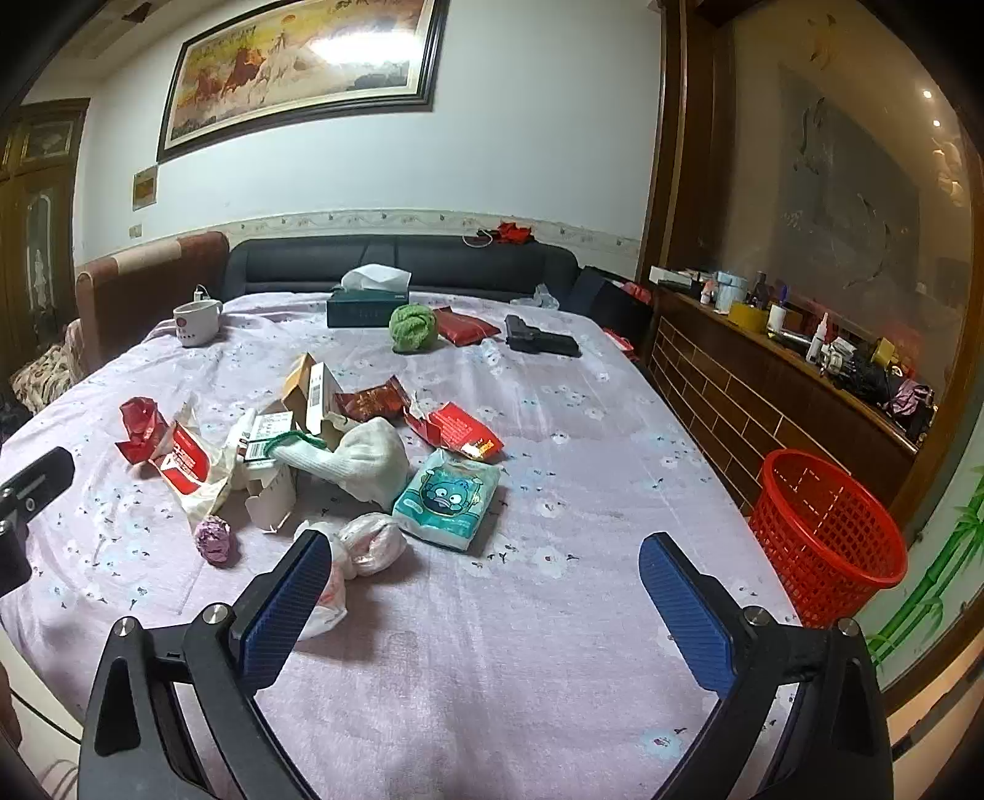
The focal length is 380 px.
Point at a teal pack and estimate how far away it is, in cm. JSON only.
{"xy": [442, 506], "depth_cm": 24.5}
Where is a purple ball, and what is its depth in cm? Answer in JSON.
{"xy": [213, 537], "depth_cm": 18.1}
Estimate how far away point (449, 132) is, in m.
1.444
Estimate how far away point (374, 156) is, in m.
1.496
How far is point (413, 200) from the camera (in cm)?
162.1
